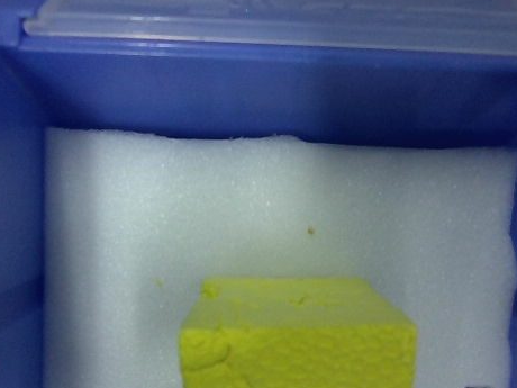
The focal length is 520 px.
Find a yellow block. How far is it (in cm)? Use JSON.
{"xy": [298, 379], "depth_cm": 12.7}
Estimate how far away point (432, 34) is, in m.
0.151
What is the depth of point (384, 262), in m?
0.189
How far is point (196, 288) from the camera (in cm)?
18.7
